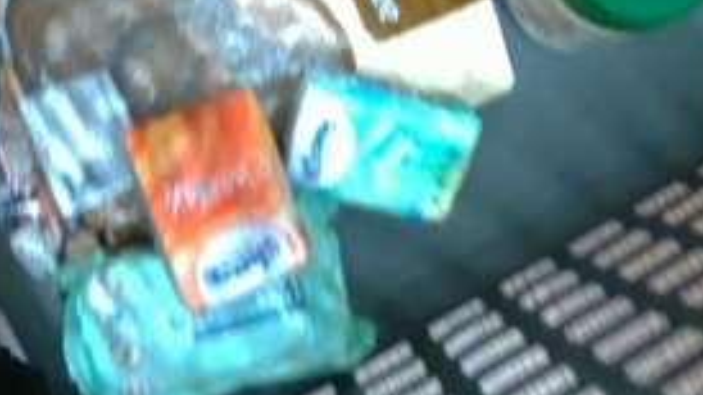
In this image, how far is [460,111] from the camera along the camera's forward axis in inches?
13.65

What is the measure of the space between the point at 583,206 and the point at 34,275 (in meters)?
0.246

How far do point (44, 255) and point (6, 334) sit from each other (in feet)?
0.113

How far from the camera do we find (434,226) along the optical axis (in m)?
0.385

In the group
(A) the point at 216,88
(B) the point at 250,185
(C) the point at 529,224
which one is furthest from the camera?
(C) the point at 529,224

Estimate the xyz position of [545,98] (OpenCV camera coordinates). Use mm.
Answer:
(92, -47, 389)

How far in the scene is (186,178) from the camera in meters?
0.323

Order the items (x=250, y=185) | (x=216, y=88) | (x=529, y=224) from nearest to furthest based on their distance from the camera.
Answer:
(x=250, y=185)
(x=216, y=88)
(x=529, y=224)

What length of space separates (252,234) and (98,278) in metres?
0.073

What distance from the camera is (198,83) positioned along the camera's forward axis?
348 millimetres

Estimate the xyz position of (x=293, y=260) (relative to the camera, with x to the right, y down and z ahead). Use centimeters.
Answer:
(-2.2, 2.3, 32.6)

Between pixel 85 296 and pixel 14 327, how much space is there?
3.2cm

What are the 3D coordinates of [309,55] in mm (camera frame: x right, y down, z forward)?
(-17, -60, 346)

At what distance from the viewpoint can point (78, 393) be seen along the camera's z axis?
0.358m

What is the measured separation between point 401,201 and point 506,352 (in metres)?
0.080

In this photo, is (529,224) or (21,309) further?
(529,224)

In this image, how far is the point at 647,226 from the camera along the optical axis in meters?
0.352

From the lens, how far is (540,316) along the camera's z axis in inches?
12.78

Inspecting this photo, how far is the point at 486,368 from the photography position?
0.310 metres

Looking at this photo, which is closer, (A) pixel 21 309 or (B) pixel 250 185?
(B) pixel 250 185

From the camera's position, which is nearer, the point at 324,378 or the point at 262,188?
the point at 262,188

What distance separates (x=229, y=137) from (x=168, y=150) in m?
0.024

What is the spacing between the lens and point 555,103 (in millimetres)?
390
